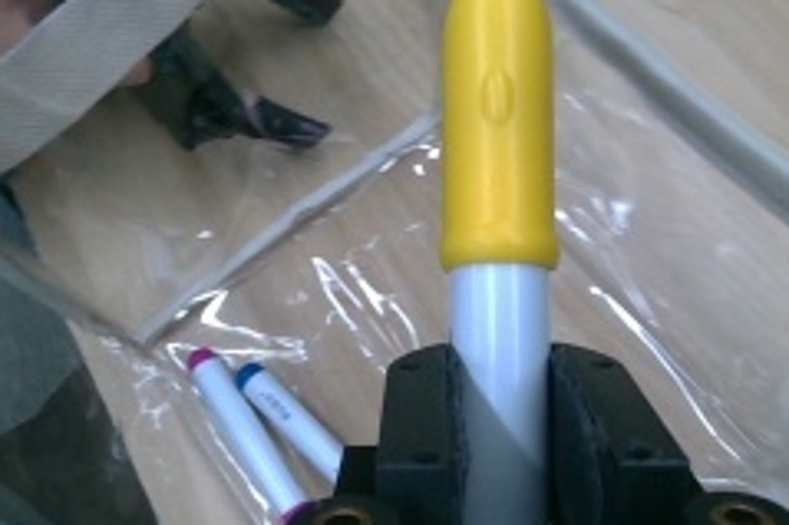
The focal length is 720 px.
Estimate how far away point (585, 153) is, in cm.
35.8
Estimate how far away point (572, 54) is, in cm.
37.7
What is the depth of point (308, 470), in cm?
31.8
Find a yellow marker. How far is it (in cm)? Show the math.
Pixel: (496, 51)
Edge pixels: (444, 113), (552, 113)
Size in pixels = 552 - 444 = 108 px
Real size ≈ 1.8 cm
Distance from the camera = focal length · real size / size in pixels = 720 · 1.8 / 108 = 12.0 cm
